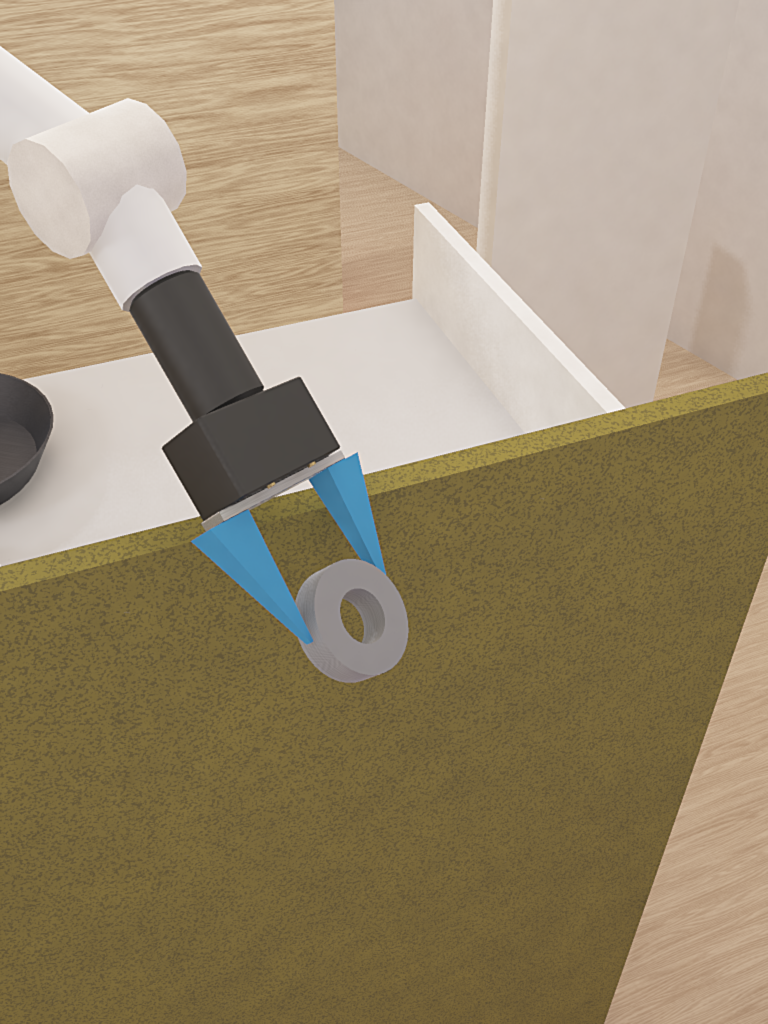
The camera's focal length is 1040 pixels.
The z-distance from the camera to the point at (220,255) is 1.646 meters.
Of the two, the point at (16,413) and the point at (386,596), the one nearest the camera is the point at (386,596).
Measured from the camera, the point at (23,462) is 1.131 meters away.
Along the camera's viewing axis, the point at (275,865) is 0.863 meters out.
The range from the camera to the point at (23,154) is 0.545 meters.
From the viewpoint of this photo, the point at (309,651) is 0.563 meters away.
